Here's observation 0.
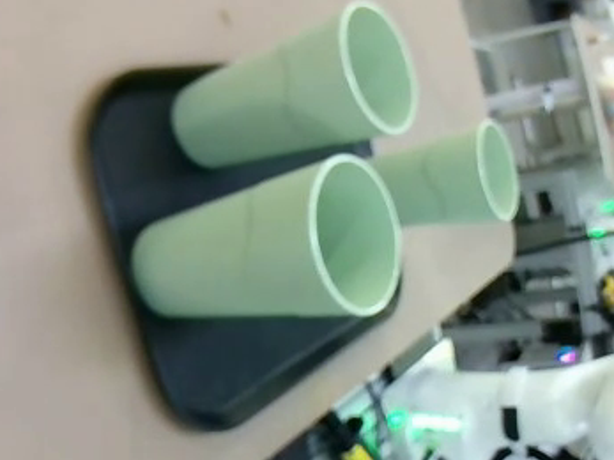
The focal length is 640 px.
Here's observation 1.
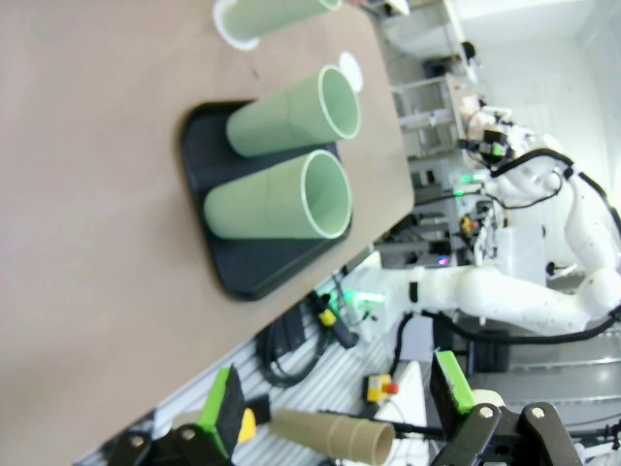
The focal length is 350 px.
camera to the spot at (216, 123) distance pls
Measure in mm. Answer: Close to 431 mm.
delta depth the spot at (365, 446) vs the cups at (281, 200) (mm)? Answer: My estimate is 215 mm.
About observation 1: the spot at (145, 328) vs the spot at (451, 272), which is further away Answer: The spot at (451, 272) is more distant.
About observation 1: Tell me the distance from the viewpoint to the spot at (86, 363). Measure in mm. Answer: 278 mm.
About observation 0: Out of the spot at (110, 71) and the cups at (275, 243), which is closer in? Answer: Closer: the cups at (275, 243)
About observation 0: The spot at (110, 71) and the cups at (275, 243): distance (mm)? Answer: About 198 mm.
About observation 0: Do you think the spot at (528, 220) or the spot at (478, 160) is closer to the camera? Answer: The spot at (478, 160) is closer to the camera.
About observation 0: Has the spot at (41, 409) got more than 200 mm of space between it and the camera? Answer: yes
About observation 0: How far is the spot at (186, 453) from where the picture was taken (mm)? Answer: That's 425 mm.
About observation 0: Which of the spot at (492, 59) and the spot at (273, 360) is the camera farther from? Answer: The spot at (492, 59), it's more distant.
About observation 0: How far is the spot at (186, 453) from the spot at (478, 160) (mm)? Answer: 313 mm
